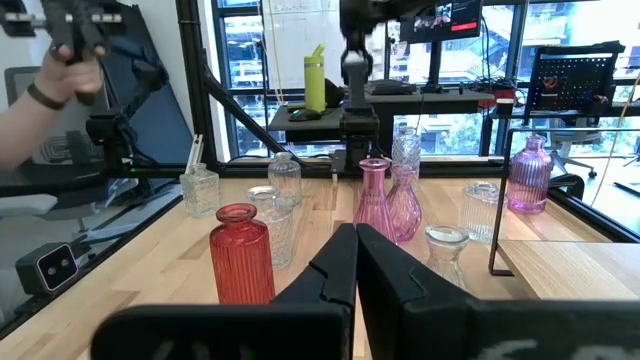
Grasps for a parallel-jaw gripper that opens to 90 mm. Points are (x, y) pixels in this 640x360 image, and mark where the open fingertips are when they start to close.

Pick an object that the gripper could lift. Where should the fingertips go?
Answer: [[410, 258], [478, 270]]

